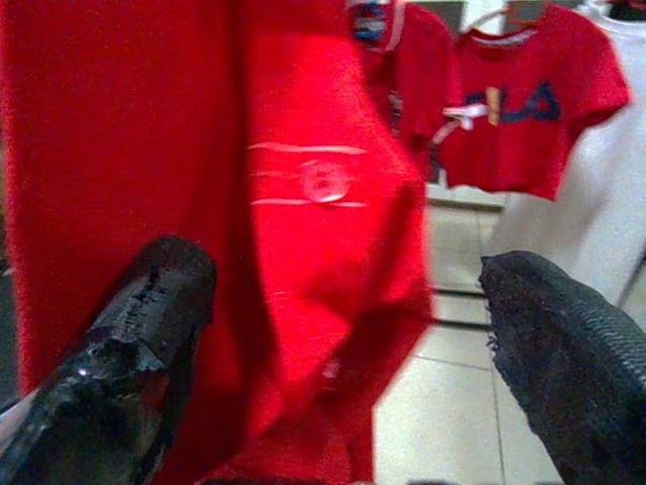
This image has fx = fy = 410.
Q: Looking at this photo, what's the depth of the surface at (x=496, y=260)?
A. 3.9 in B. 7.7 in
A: A
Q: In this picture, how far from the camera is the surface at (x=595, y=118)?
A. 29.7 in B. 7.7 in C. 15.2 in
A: A
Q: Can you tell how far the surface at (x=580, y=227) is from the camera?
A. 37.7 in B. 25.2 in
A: A
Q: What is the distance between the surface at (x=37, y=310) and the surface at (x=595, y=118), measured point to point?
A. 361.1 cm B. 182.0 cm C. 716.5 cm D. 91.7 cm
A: D
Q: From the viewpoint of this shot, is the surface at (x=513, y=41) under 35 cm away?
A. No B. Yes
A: A
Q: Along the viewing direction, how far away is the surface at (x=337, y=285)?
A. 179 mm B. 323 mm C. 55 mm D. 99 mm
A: D
